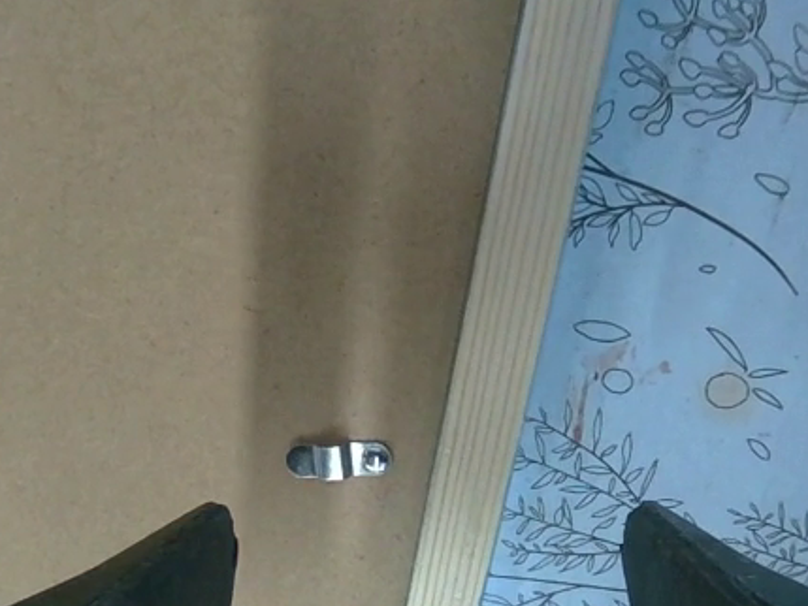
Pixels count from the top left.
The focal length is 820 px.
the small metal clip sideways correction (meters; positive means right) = -0.015
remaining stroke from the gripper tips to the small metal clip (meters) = 0.025
